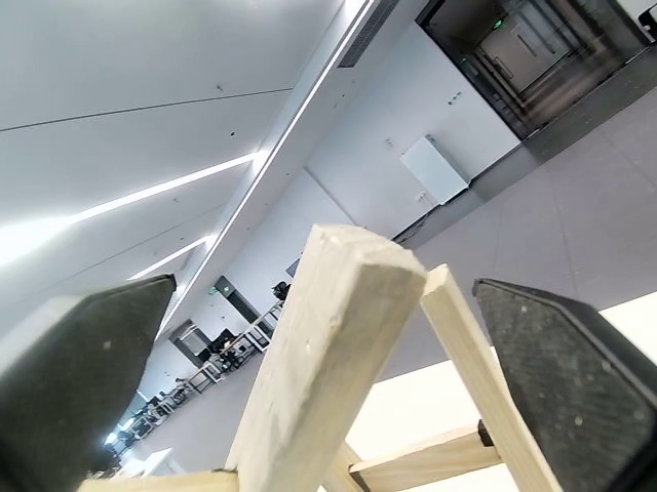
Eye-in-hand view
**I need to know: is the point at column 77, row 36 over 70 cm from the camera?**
Yes.

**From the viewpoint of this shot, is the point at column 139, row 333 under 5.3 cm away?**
No.

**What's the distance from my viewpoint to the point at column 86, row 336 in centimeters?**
6 cm.

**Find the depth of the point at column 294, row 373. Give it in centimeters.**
10 cm.

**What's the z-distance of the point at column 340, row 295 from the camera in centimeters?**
8 cm.

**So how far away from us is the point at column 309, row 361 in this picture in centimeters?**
9 cm.

